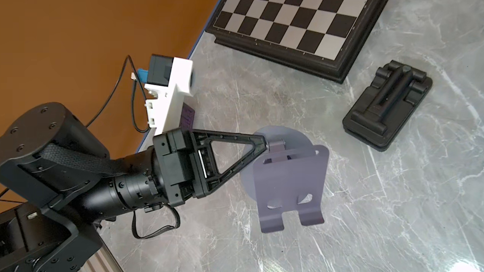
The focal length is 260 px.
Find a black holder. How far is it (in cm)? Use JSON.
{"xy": [386, 103], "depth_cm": 34.9}
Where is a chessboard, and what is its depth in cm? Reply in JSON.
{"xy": [297, 16], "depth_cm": 44.7}
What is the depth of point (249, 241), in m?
0.430
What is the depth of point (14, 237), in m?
0.234
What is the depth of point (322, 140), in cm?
41.2
